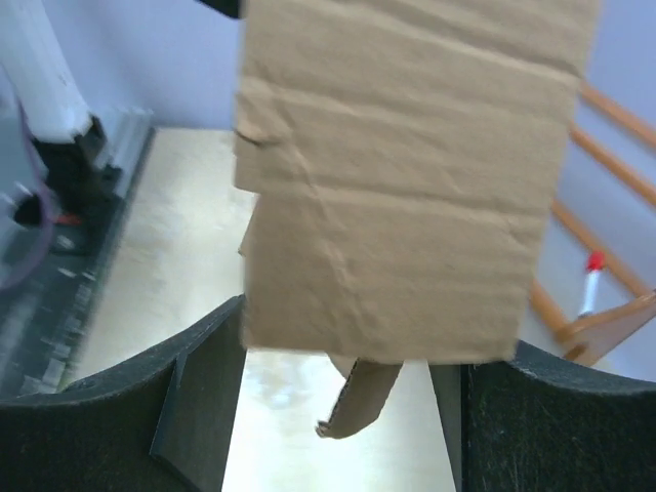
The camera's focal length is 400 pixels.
the surface at 71,359 / the surface at 339,242 distance: 20.7 inches.
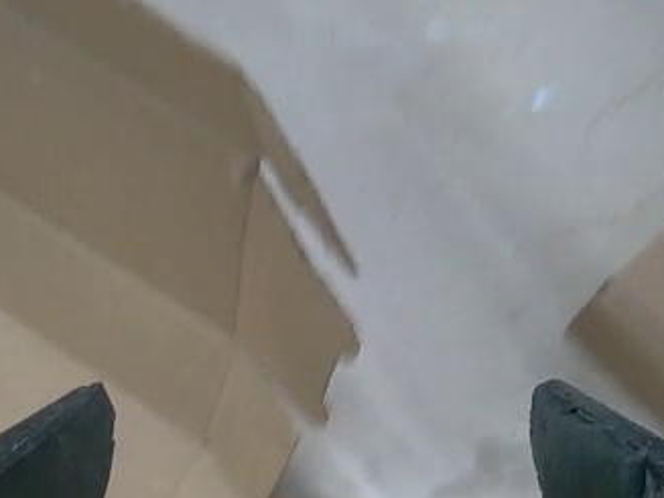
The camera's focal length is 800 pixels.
the surface at 411,155 / the surface at 660,316 distance: 5.0 inches.
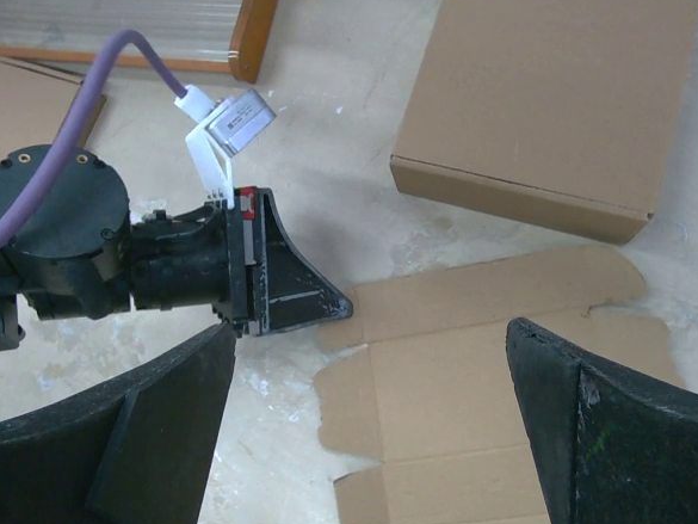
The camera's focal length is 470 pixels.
the surface at 692,228 / the surface at 192,74 distance: 18.4 inches.
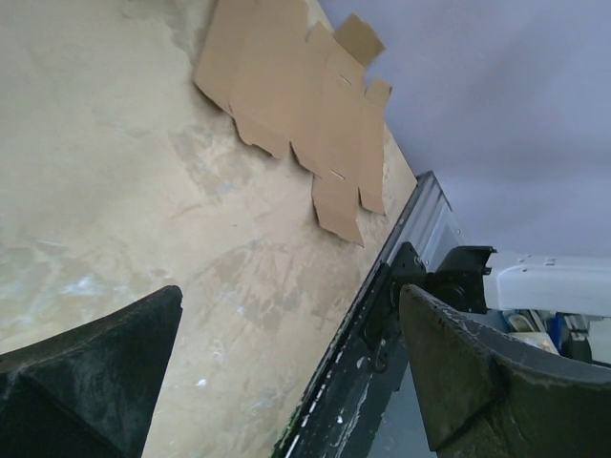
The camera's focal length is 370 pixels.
the surface at 493,423 / the surface at 343,219 distance: 17.7 inches.
